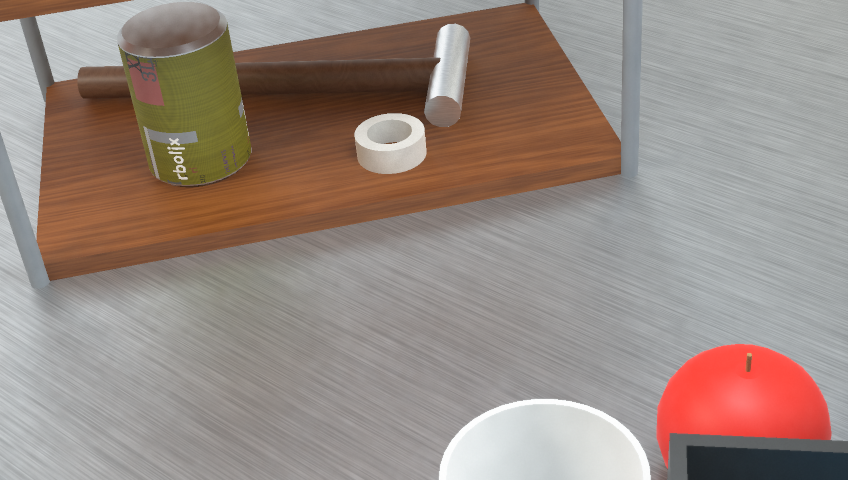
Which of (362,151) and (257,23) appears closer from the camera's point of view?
(362,151)

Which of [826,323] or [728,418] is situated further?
[826,323]

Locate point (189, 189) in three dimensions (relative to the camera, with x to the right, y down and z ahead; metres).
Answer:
(-0.164, -0.035, 0.884)

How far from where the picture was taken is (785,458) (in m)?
0.511

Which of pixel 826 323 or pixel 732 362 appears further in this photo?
pixel 826 323

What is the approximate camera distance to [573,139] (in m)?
0.896

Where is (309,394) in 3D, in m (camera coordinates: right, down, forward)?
(-0.066, 0.089, 0.730)

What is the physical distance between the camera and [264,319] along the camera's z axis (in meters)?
0.787

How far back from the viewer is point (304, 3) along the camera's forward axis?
3.725 ft

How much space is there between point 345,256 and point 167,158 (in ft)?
0.481

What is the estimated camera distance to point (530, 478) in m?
0.594

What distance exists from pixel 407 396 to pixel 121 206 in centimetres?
27.5

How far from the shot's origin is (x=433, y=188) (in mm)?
861

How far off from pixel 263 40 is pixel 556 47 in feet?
0.842

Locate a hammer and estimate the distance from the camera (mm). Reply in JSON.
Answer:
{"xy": [337, 77], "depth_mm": 956}

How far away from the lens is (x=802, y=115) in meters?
0.923

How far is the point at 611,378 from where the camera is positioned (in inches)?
28.37

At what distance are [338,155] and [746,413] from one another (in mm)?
403
